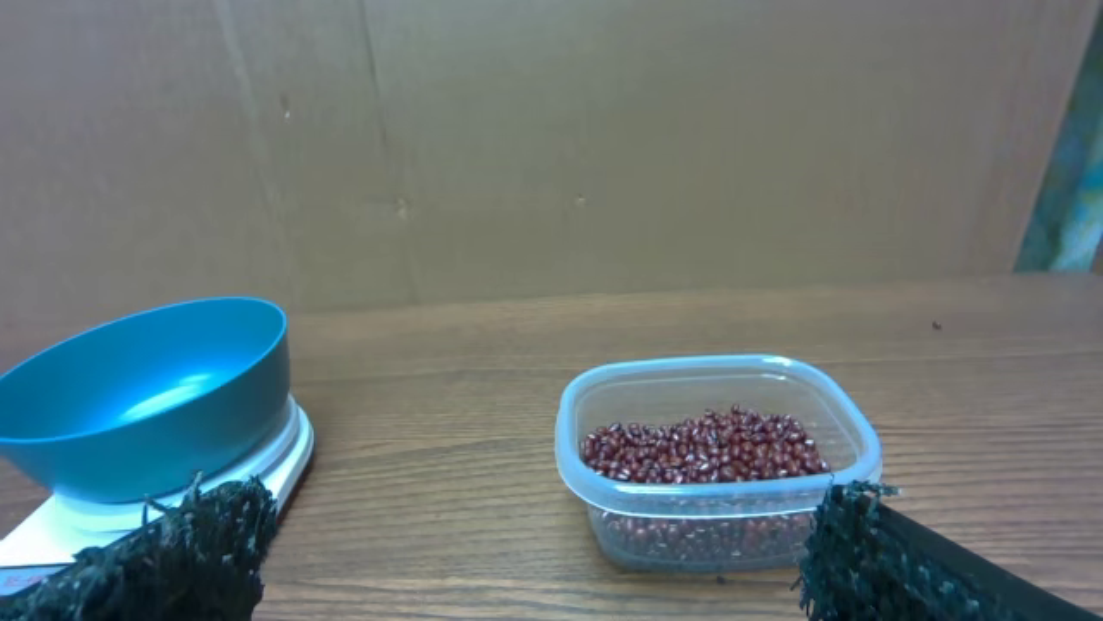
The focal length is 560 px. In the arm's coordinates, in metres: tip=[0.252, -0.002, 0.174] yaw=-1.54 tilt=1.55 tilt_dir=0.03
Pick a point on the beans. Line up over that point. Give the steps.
Beans: pixel (698, 444)
Spot straight below the gripper: below the image
Gap right in the image ≈ 0.076 m
Gap up in the image ≈ 0.186 m
Image right, in the arm's axes = (cos(yaw), sin(yaw)) = (cos(-1.54), sin(-1.54)) = (0.031, -1.000)
Image up, in the arm's axes = (-sin(yaw), cos(yaw)) = (1.000, 0.031)
Move = gap right × image right + gap up × image up = 0.076 × (0.031, -1.000) + 0.186 × (1.000, 0.031) = (0.188, -0.070) m
New position = tip + move = (0.252, -0.002) + (0.188, -0.070) = (0.440, -0.072) m
Length of the move = √(0.188² + (-0.070)²) = 0.201 m
Lined up before moving (within 0.02 m)? 0.201 ≥ 0.02, so no
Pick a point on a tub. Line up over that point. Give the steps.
Tub: pixel (716, 501)
Spot straight below the gripper: below the image
Gap right in the image ≈ 0.067 m
Gap up in the image ≈ 0.119 m
Image right, in the arm's axes = (cos(yaw), sin(yaw)) = (cos(-1.54), sin(-1.54)) = (0.031, -1.000)
Image up, in the arm's axes = (-sin(yaw), cos(yaw)) = (1.000, 0.031)
Move = gap right × image right + gap up × image up = 0.067 × (0.031, -1.000) + 0.119 × (1.000, 0.031) = (0.121, -0.063) m
New position = tip + move = (0.252, -0.002) + (0.121, -0.063) = (0.373, -0.065) m
Length of the move = √(0.121² + (-0.063)²) = 0.136 m
Lined up before moving (within 0.02 m)? 0.136 ≥ 0.02, so no
